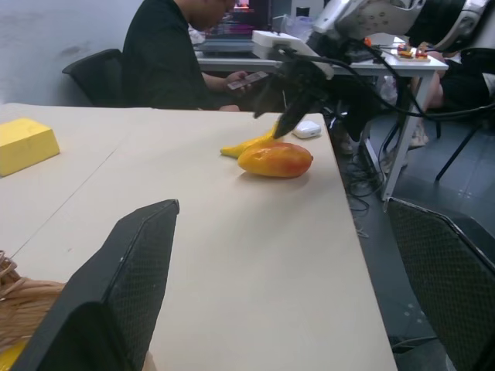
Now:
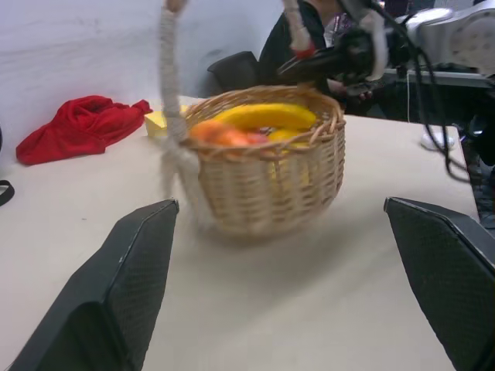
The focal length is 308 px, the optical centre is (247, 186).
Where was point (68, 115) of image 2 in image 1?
out of view
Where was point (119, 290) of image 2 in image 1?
on the gripper
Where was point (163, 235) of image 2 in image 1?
on the gripper
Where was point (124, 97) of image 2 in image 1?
out of view
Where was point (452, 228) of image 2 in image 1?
on the gripper
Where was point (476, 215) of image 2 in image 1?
[346, 199]
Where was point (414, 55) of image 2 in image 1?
moved
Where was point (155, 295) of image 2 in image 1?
on the gripper
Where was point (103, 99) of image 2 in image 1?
out of view
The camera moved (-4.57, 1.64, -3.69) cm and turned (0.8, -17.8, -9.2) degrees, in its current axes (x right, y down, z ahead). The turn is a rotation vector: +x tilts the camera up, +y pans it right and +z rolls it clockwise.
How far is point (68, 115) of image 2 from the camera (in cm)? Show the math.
In image 1: out of view, so can't triangulate
Depth ≈ 62.7 cm
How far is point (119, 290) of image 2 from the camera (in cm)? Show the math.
In image 1: it moves with the camera, so can't triangulate
Depth ≈ 6.1 cm
